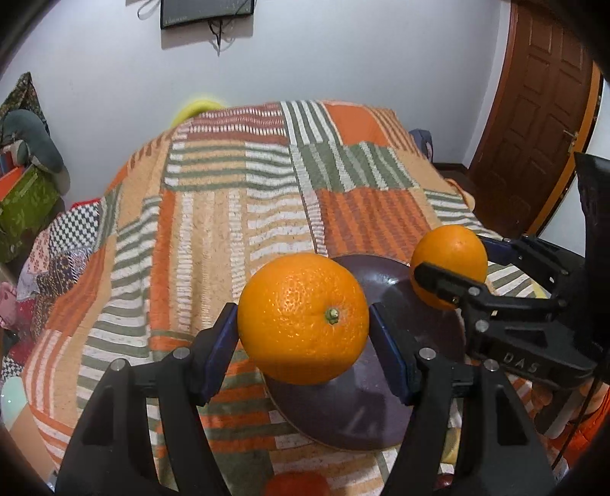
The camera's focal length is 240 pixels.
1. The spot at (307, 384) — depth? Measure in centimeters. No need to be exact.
10 centimeters.
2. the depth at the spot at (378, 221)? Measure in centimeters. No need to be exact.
31 centimeters.
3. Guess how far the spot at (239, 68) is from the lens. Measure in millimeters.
815 millimeters.
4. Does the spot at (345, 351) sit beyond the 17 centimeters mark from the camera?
Nope.
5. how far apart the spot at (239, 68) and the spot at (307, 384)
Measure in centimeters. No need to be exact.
117 centimeters.
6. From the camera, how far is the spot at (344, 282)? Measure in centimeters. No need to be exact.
10 centimeters.
